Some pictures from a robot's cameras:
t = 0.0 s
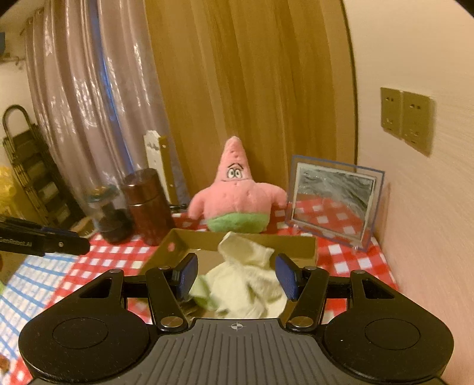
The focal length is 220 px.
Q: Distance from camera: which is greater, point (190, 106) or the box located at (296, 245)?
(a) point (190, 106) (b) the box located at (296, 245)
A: a
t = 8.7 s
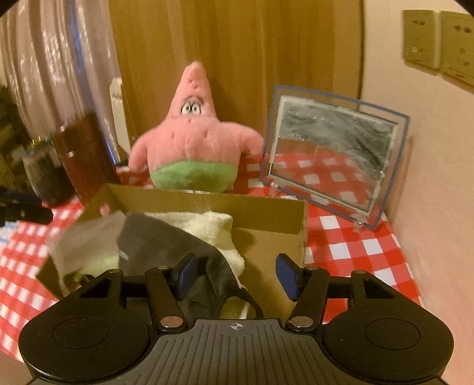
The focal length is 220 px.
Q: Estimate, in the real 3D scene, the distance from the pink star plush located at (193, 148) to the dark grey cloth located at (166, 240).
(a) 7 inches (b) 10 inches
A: a
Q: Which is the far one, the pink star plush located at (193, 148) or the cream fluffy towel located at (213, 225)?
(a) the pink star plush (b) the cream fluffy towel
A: a
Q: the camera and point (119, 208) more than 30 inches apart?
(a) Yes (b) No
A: b
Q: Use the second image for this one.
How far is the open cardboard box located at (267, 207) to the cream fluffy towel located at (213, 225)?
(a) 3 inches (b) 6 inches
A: a
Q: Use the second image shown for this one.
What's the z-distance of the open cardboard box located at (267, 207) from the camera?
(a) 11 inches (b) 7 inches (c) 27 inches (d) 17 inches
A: a
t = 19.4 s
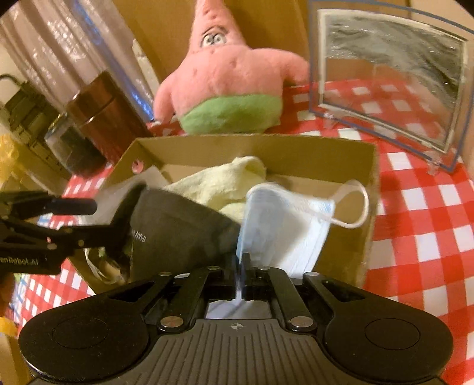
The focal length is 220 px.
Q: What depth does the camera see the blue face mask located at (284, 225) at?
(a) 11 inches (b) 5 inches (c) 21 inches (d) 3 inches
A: b
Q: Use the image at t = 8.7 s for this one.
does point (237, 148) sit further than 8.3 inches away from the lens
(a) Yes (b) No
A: a
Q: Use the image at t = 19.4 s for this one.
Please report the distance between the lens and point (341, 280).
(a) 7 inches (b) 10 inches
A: a
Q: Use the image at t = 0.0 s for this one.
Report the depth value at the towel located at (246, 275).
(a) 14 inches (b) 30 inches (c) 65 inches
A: a
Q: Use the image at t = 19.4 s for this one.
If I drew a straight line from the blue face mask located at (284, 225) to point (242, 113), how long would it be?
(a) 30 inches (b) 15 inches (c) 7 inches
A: c
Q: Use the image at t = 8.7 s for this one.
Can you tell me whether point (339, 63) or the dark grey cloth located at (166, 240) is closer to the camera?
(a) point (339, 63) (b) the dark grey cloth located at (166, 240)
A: b
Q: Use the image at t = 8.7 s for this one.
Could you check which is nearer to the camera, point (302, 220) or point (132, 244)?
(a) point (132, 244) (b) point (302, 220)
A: a
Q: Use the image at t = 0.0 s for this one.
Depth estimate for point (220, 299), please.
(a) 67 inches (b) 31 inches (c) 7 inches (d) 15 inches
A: d
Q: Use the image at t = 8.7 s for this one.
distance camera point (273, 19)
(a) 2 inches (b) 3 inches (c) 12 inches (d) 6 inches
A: c
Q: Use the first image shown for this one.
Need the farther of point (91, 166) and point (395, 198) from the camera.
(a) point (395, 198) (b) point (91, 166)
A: b
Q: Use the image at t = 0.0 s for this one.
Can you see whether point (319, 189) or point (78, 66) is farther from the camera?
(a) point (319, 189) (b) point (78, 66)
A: b
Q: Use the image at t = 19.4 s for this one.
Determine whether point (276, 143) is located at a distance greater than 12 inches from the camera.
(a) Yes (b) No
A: b
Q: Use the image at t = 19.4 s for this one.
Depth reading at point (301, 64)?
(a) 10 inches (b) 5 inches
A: a
